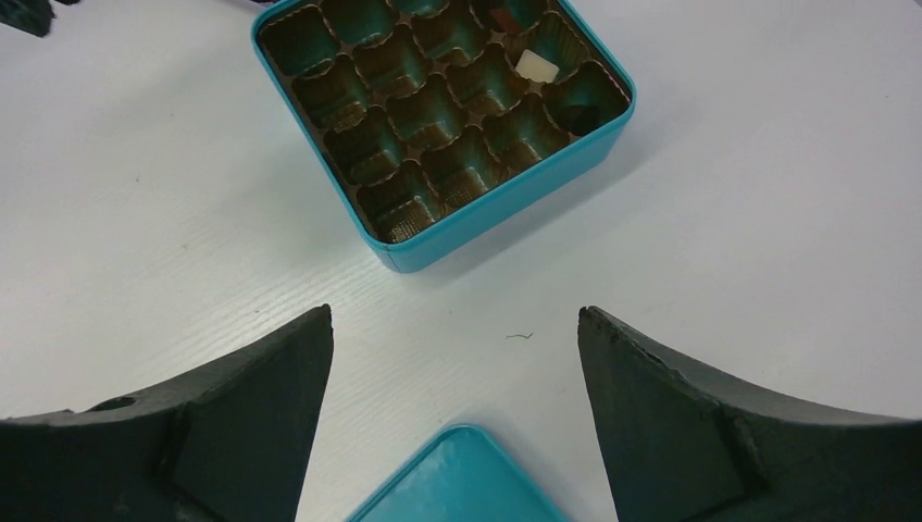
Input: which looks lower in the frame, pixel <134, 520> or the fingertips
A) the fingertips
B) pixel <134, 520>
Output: B
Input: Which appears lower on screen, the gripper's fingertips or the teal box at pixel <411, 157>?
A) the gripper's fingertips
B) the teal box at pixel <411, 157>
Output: A
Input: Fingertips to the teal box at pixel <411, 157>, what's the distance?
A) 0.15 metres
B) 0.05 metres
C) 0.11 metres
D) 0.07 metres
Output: A
